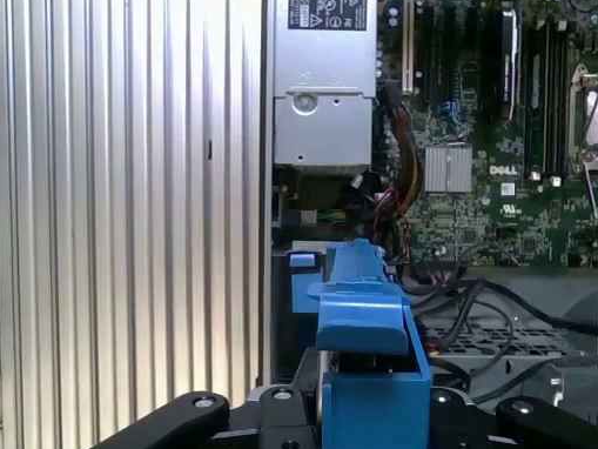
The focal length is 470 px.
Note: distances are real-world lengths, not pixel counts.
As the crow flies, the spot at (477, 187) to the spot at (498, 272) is 8.8 cm.
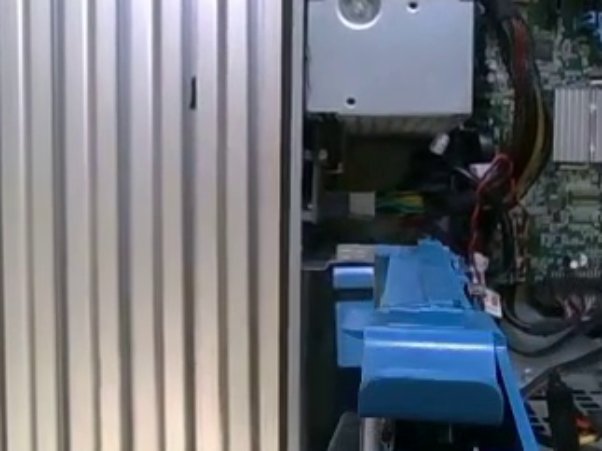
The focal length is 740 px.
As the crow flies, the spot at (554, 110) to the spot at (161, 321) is 26.3 cm.
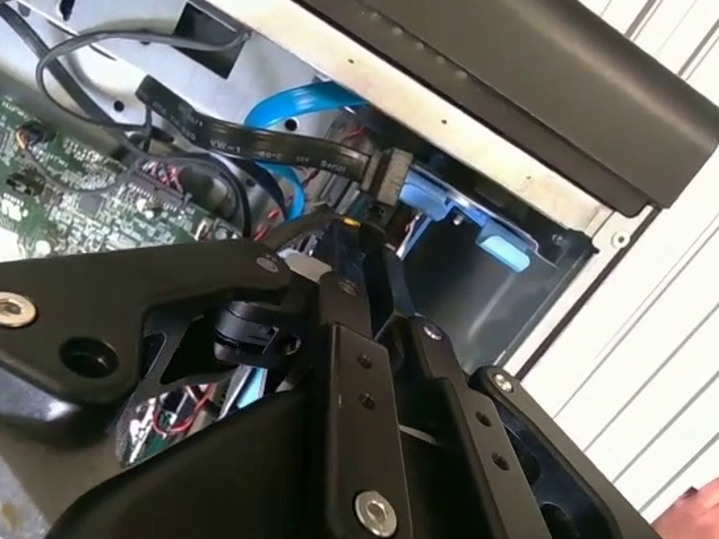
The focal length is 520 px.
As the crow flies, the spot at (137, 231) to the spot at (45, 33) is 11.0 cm.
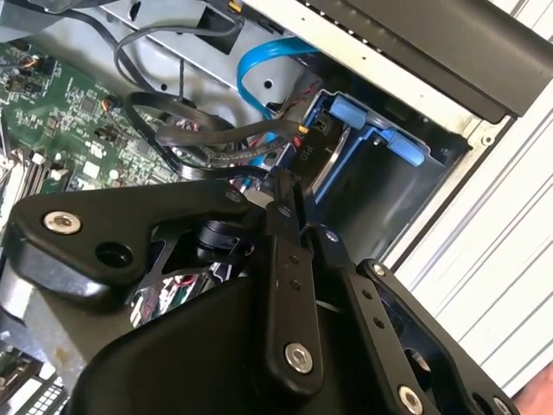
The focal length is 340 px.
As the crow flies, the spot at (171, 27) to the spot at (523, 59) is 17.8 cm.
